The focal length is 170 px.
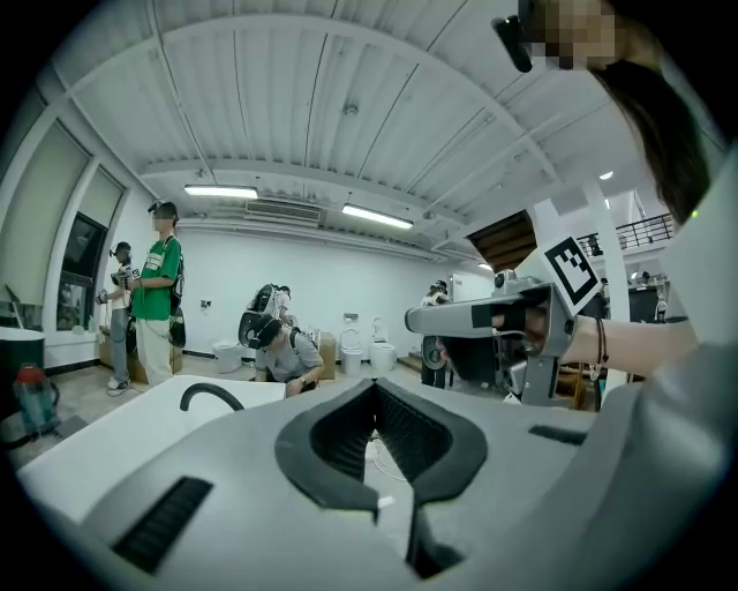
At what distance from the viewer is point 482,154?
61.23 inches

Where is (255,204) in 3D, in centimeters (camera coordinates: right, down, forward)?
(-192.4, -148.1, 241.1)

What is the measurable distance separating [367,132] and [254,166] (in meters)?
1.491

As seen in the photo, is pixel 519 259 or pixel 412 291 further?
pixel 412 291

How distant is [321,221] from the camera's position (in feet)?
11.252

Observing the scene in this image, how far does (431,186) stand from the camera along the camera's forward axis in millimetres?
2305

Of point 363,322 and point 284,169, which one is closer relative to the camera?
point 284,169

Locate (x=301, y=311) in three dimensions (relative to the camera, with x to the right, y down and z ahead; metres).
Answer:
(-1.391, 0.352, 3.349)

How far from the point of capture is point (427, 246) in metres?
4.384

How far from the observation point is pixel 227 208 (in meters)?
2.577

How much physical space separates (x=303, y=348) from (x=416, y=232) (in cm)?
340.3

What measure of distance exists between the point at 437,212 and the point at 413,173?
832mm

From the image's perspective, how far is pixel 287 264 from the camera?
3.317 metres

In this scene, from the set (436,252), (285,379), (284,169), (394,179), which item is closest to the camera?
(285,379)

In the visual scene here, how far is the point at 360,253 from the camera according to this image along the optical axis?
3916 millimetres

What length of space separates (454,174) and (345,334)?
3.426 meters

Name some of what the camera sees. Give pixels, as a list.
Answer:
- spout [208, 388]

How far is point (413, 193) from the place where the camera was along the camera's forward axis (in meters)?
2.510
